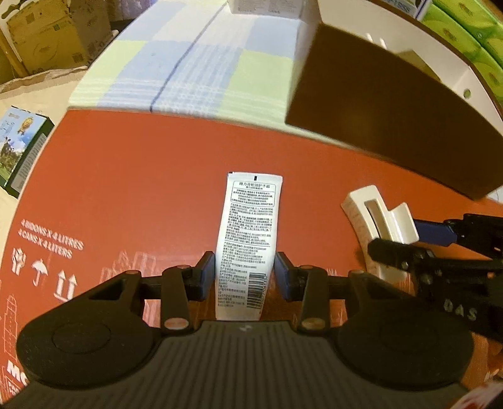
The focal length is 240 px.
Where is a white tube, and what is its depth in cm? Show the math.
Pixel: (248, 239)
Endpoints: (216, 244), (276, 250)
Size in the image = sqrt((276 - 216)^2 + (250 - 244)^2) = 60 px
Physical size ≈ 4.1 cm
Depth = focal length * physical size / size in the image = 240 * 4.1 / 60 = 16.4 cm
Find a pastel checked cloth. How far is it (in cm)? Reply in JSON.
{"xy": [195, 69], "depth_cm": 25.4}
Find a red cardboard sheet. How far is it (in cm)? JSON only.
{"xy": [141, 195], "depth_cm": 18.8}
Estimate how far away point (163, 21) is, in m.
0.300
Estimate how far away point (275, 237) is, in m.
0.162
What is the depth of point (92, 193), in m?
0.182
